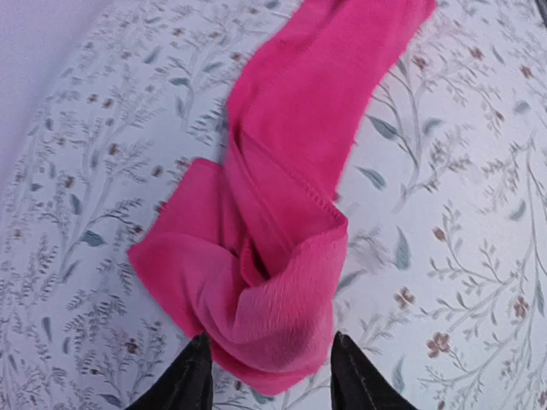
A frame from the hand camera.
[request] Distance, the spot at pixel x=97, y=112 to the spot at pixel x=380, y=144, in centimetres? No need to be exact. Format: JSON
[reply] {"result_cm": 35}
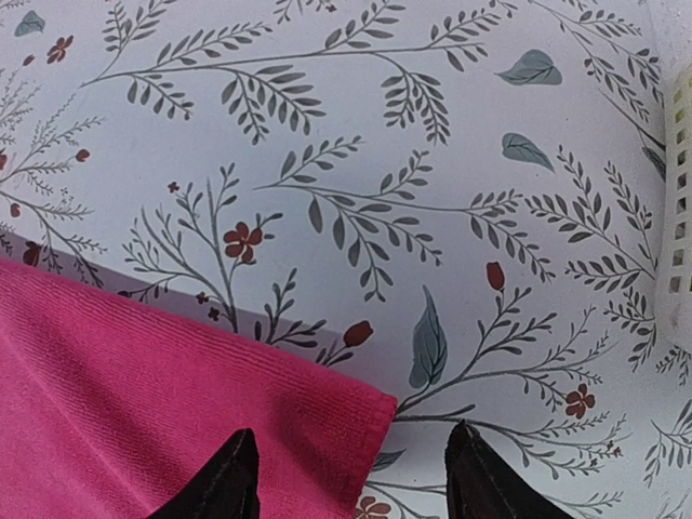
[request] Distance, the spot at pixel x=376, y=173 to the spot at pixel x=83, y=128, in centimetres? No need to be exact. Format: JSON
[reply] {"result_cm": 12}
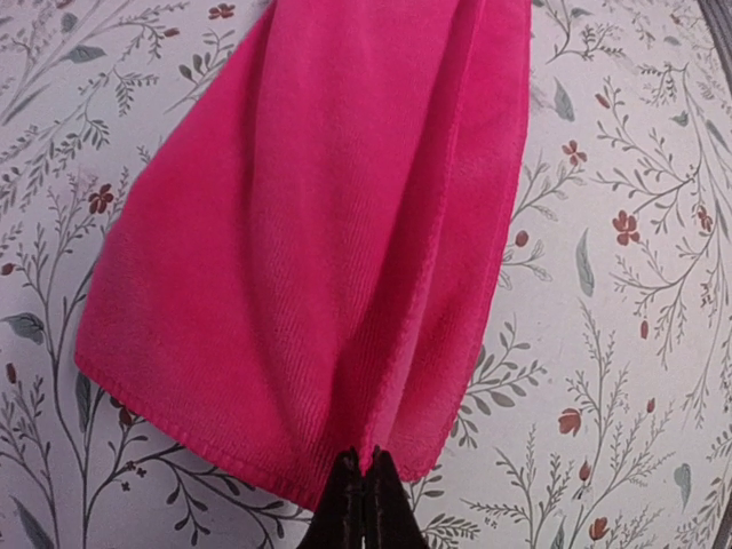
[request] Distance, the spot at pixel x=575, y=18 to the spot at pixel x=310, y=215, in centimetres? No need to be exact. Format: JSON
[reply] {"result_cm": 24}
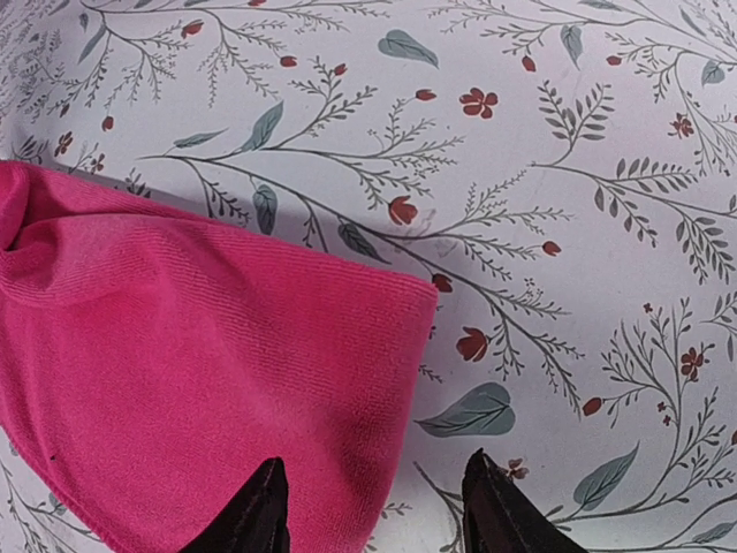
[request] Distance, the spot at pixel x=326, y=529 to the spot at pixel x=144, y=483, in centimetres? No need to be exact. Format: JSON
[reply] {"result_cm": 8}
